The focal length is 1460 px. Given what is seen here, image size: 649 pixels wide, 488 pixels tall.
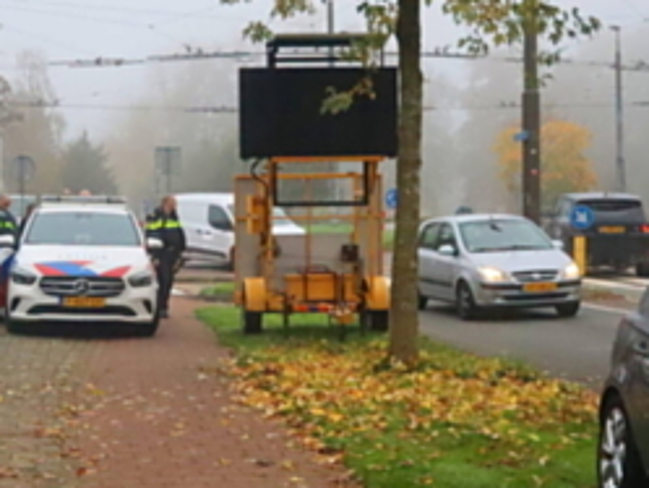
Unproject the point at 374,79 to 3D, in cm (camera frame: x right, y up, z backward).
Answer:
(55, 187, -1691)

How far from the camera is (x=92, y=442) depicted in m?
9.94

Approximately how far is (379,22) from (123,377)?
4223 mm

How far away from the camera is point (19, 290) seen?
58.0 ft

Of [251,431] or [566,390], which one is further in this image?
[566,390]

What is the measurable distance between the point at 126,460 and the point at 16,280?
8888mm

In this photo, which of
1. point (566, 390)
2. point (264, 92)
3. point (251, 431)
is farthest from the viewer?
point (264, 92)

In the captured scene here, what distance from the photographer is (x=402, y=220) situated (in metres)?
14.2

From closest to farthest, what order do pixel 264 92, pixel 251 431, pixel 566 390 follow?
pixel 251 431
pixel 566 390
pixel 264 92

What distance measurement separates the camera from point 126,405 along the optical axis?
39.0 feet

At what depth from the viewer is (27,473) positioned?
28.5ft

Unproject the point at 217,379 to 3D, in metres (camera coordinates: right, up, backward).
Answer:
(-1.02, -1.30, -13.94)

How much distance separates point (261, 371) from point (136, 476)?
5561 mm

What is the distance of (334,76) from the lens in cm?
1698

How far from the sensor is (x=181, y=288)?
31.8m

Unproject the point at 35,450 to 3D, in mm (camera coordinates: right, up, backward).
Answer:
(-1916, -1366, -9537)

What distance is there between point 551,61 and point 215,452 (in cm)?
627

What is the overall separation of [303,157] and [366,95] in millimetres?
991

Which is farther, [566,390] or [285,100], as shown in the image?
[285,100]

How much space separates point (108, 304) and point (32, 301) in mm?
926

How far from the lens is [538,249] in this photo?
907 inches

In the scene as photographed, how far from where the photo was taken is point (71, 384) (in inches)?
518
